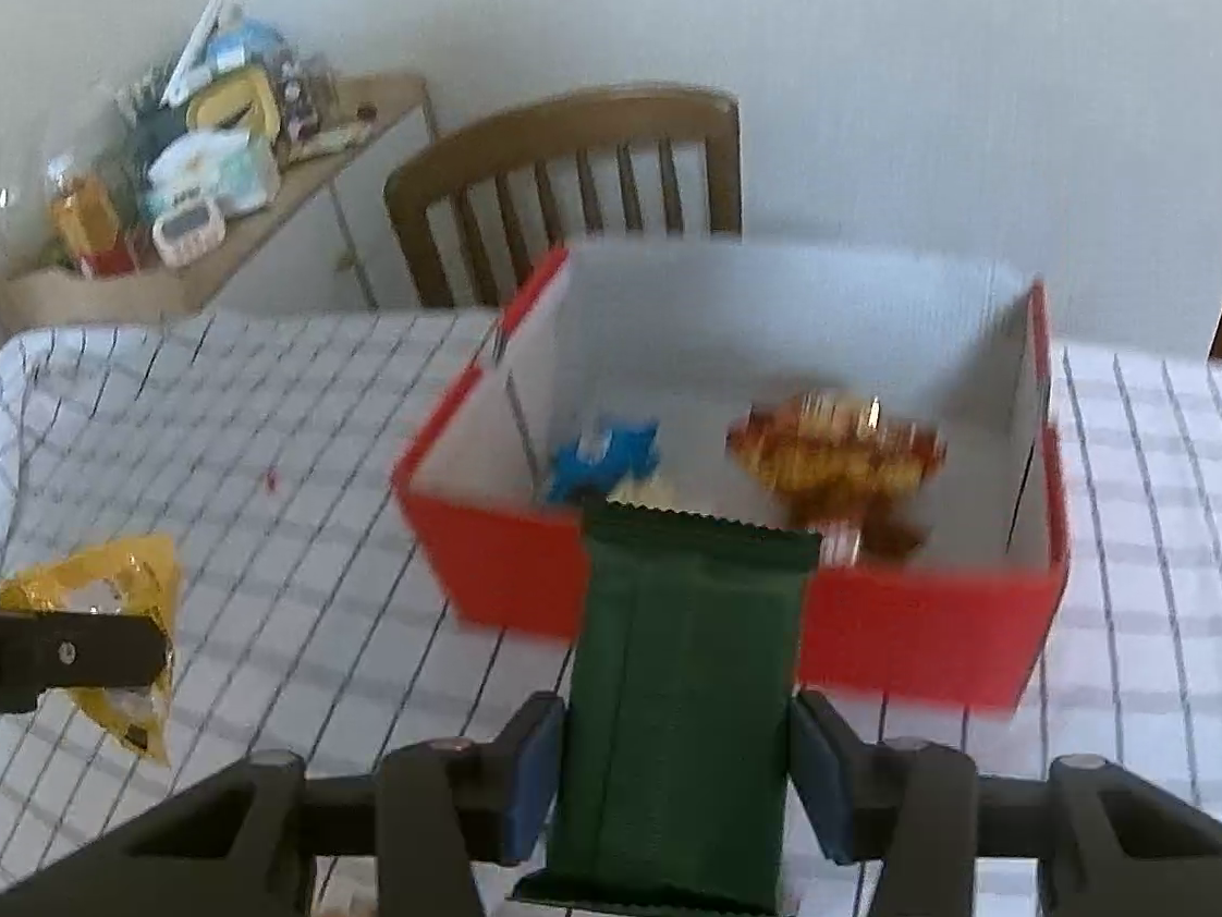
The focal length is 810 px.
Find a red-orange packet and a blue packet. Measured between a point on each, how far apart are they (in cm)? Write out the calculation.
Red-orange packet: at (831, 457), depth ≈ 38.5 cm
Blue packet: at (605, 454), depth ≈ 42.3 cm
Offset in the image plane ≈ 11.2 cm
Depth offset = 42.3 - 38.5 = 3.8 cm
Distance = sqrt(offset in the image plane^2 + depth offset^2) = sqrt(11.2^2 + 3.8^2) = 11.8 cm
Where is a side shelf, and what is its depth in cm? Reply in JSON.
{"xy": [257, 235], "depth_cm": 77.3}
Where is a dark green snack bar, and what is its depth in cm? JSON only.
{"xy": [684, 705], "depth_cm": 13.6}
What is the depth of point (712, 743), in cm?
13.3
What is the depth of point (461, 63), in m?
1.05
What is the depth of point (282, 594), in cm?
44.3
